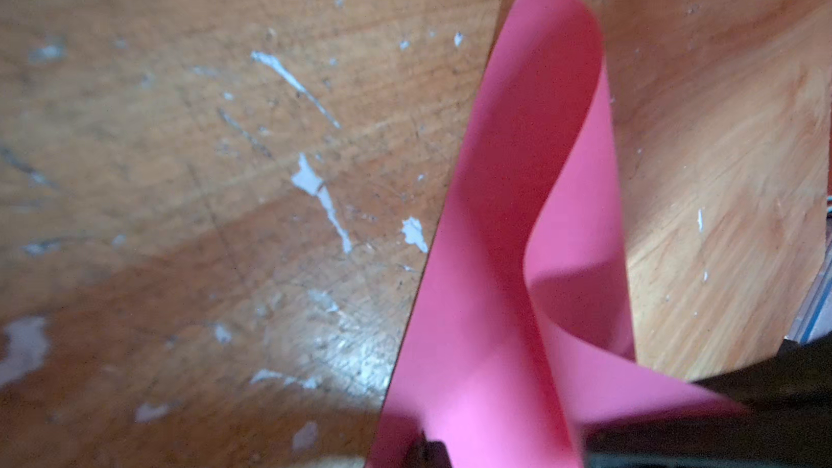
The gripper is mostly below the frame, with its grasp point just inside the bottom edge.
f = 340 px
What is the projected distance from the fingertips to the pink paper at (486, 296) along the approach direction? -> 1.1 inches.
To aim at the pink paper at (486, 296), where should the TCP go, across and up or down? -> Right: 0.8 inches, up: 1.3 inches.
